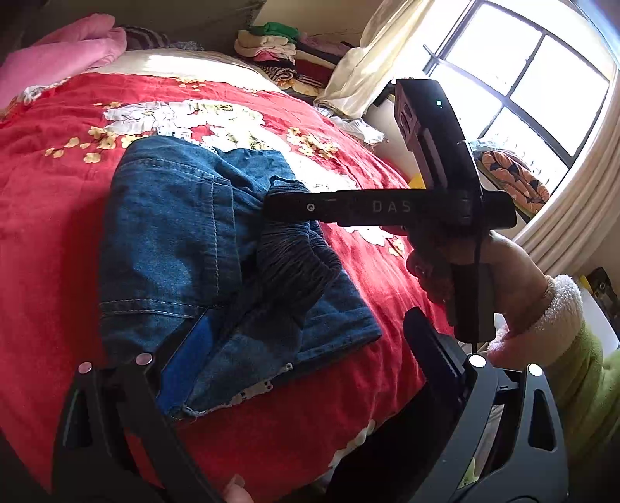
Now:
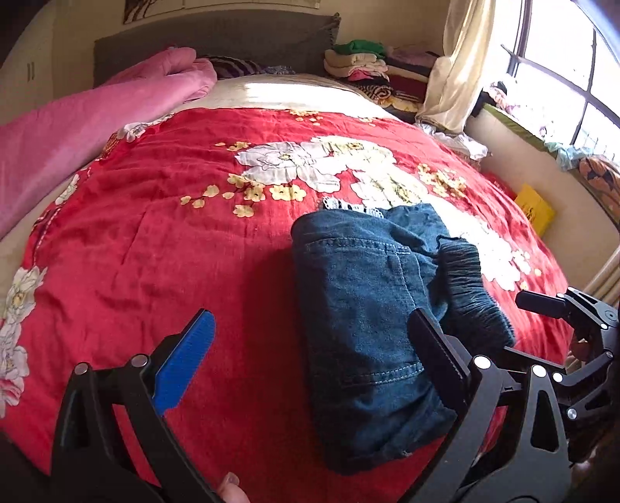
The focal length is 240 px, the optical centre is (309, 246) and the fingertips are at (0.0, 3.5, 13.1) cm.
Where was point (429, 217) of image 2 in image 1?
[273, 162]
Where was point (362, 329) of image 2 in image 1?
[147, 246]
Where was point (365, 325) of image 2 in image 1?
[152, 242]
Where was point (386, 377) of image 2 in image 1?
[166, 308]
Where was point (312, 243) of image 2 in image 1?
[128, 163]
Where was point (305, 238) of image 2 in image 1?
[124, 160]
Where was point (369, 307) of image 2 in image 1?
[161, 225]
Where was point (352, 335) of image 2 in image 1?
[134, 250]
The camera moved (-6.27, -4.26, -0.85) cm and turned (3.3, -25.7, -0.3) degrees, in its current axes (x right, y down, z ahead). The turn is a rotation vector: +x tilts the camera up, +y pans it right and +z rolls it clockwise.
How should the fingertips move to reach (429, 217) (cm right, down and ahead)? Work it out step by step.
In image 1: (273, 162)
Lens distortion: too large to triangulate
Estimated depth ≈ 24.6 cm
Right of the camera ≈ 13.6 cm
Down from the camera ≈ -3.4 cm
Offset = (right, down, depth) − fingertips = (13.6, -3.4, 24.6) − (0.0, 3.5, 13.1) = (13.6, -6.9, 11.5) cm
Between the fingers? no
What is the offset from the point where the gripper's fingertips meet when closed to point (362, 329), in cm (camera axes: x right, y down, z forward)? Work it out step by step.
In image 1: (147, 246)
Lens distortion: too large to triangulate
Estimated depth ≈ 12.8 cm
Right of the camera ≈ 3.0 cm
Down from the camera ≈ 4.7 cm
Offset = (right, down, depth) − fingertips = (3.0, 4.7, 12.8) − (0.0, 3.5, 13.1) = (3.0, 1.2, -0.3) cm
Between the fingers? maybe
